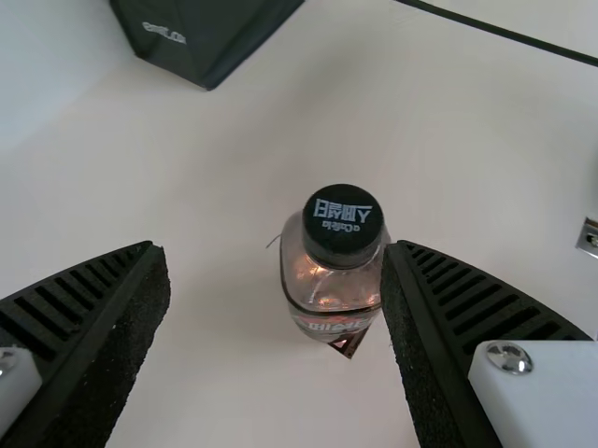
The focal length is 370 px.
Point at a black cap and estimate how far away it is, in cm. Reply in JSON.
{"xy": [343, 218], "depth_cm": 17.1}
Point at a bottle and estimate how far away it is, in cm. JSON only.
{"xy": [333, 242], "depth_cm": 16.6}
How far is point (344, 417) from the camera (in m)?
0.278
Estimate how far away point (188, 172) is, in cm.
39.0
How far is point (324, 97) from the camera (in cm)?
43.3
